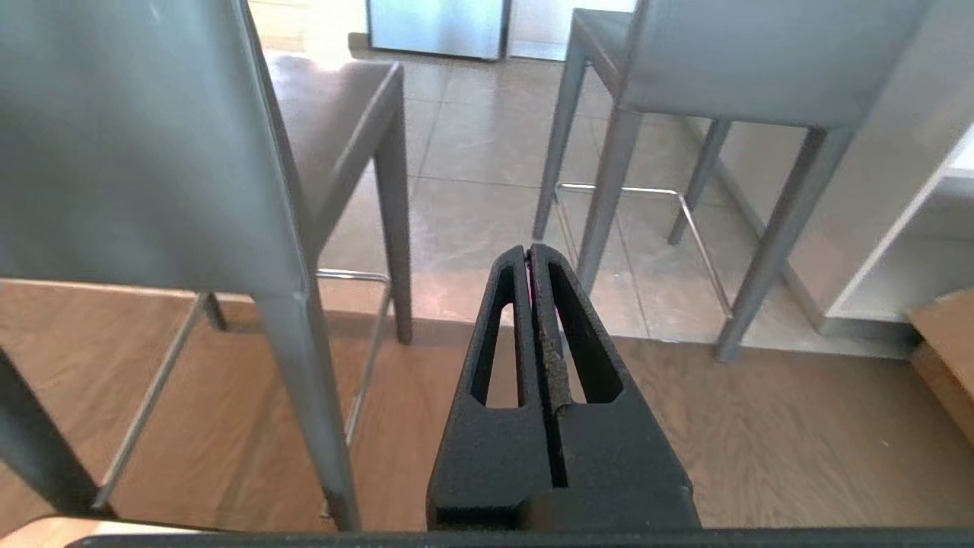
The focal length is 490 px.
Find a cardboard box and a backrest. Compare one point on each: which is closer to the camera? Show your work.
Cardboard box: pixel (941, 320), depth ≈ 97.4 cm
Backrest: pixel (776, 62), depth ≈ 66.4 cm
Comparison: 66.4 < 97.4
Answer: backrest
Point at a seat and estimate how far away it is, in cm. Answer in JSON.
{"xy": [187, 151], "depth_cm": 27.8}
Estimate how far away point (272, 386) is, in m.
0.93
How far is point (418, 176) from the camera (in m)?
1.56
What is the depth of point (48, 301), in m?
1.02
